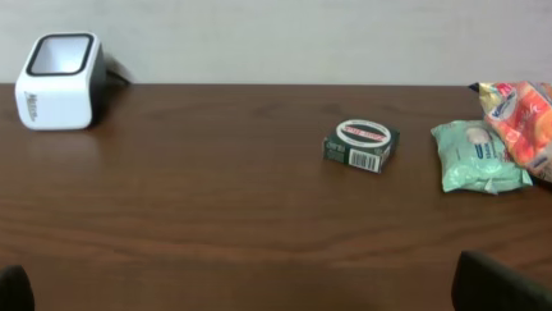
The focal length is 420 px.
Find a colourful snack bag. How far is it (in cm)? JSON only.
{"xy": [536, 129], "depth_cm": 35.9}
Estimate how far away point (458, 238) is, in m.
0.341
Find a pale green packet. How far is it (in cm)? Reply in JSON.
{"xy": [479, 168], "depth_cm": 37.7}
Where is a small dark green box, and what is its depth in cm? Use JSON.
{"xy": [362, 142], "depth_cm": 42.8}
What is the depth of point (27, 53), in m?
0.617
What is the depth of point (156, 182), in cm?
41.8
